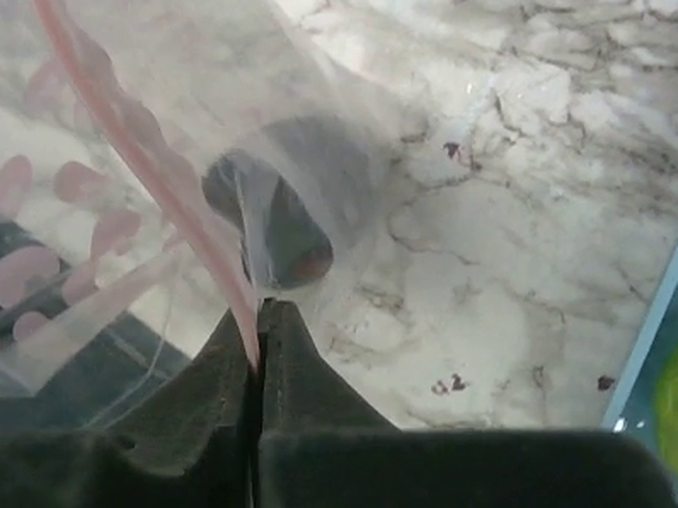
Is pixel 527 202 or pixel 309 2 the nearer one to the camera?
pixel 527 202

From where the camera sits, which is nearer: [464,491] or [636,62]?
[464,491]

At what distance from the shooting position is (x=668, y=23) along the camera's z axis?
0.347 m

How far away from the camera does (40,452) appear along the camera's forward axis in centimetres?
3.3

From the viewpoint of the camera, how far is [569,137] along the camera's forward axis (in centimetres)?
36.7

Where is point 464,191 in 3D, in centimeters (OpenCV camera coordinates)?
(7.1, -3.6, 38.8)

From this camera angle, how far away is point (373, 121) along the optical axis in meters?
0.403

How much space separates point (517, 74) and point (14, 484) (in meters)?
0.377

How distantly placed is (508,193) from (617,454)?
358mm

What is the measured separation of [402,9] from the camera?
0.391 meters

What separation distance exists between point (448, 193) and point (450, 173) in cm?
1.2

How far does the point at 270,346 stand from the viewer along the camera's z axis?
11.2 centimetres

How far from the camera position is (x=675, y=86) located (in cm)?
34.8

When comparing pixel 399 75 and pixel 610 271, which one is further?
pixel 399 75

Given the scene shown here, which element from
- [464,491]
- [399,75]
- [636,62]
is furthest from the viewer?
[399,75]

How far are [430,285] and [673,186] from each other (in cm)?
13.9

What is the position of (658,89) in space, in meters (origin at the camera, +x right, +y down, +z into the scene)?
(0.165, -0.085, 0.351)

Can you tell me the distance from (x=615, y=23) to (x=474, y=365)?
0.202 m

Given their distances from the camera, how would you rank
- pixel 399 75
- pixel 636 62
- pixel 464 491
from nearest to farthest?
pixel 464 491 < pixel 636 62 < pixel 399 75

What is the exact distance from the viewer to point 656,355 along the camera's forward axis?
35.7 centimetres

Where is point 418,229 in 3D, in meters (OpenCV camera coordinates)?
(0.046, -0.015, 0.399)

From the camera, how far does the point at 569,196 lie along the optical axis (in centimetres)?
37.0

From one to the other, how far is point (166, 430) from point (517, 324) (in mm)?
330
